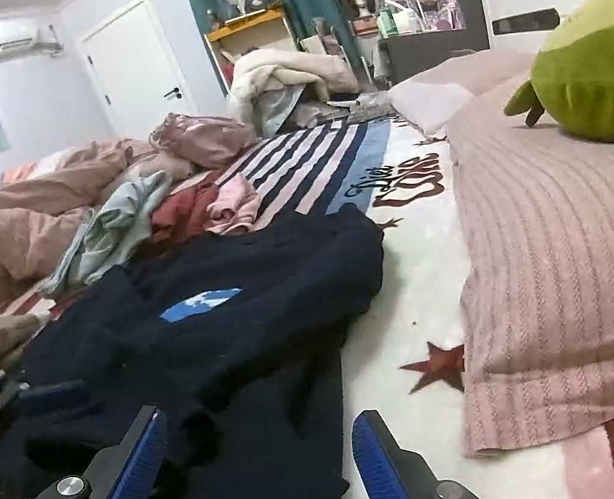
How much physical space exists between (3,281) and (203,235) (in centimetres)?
59.5

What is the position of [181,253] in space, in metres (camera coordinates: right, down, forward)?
(-0.181, 0.002, 0.519)

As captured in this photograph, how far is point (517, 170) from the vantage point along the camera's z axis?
296 millimetres

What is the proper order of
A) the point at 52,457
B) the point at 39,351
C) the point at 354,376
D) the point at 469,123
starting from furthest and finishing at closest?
the point at 469,123 > the point at 39,351 > the point at 354,376 > the point at 52,457

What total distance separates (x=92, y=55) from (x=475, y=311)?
4.057m

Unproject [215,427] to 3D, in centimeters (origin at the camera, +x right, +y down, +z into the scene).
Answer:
(-5.2, 10.1, 19.0)

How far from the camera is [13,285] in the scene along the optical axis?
0.706 metres

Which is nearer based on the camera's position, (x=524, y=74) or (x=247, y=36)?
(x=524, y=74)

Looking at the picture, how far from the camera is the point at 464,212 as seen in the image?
0.378 metres

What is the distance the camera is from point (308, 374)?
0.740ft

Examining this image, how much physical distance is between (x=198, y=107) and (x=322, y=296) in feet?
10.816

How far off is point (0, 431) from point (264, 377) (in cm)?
17.3

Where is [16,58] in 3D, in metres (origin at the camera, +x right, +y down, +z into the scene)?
(-2.396, -1.870, 2.218)

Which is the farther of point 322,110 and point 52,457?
point 322,110

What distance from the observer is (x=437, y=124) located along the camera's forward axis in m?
0.759

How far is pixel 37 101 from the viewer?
96.86 inches

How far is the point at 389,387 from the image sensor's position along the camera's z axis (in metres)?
0.224

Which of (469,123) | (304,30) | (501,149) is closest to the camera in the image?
(501,149)

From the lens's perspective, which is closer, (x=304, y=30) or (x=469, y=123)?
(x=469, y=123)

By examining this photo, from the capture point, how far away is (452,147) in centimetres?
60.3

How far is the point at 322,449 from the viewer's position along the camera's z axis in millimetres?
182

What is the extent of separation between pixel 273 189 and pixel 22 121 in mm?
2900

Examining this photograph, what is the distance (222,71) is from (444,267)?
2947 mm
